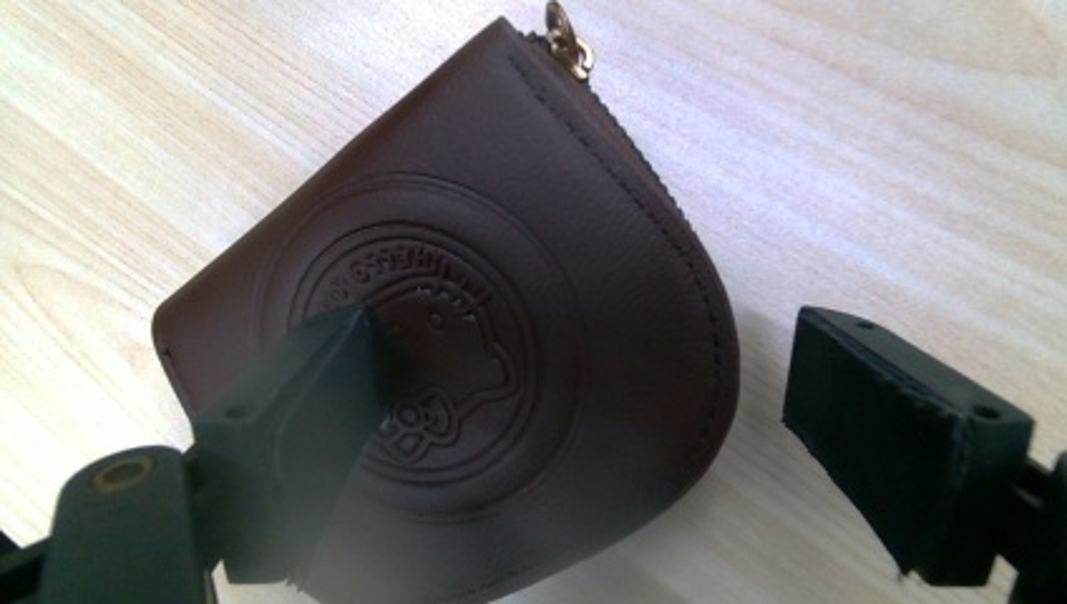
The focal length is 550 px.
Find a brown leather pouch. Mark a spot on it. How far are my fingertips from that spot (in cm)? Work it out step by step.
Where the fingertips would meet: at (575, 333), depth ≈ 11.2 cm
Brown leather pouch: at (486, 220), depth ≈ 8.9 cm
Forward = object depth - fingertip depth = 8.9 - 11.2 = -2.3 cm
Right of the fingertips ≈ -1.6 cm
Down from the fingertips ≈ -2.0 cm
Straight-line distance = sqrt(forward^2 + right^2 + down^2) = sqrt((-2.3)^2 + (-1.6)^2 + (-2.0)^2) = 3.4 cm
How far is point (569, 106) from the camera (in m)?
0.083
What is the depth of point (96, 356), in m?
0.149
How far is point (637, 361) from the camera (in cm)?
8.9
